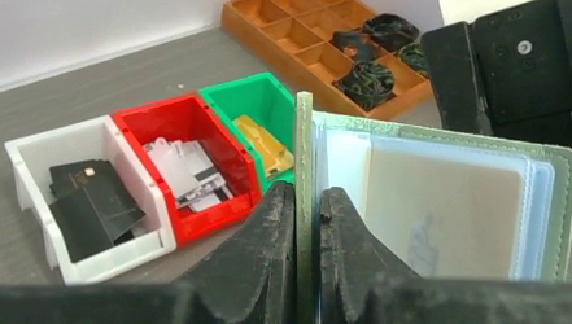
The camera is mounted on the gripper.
### How far into the scene is the spot at pixel x=18, y=84, counting from the camera? Roughly is fine.
approx. 81 cm

### Depth comparison between the spot at pixel x=518, y=79 and the spot at pixel x=96, y=22: which is farther?
the spot at pixel x=96, y=22

### Depth to the spot at pixel x=337, y=267, please. Roughly is fine.
approx. 9 cm

### In three-dimensional space, how far apart are the spot at pixel x=18, y=84 and the spot at pixel x=210, y=121? Roughly is fine.
approx. 30 cm

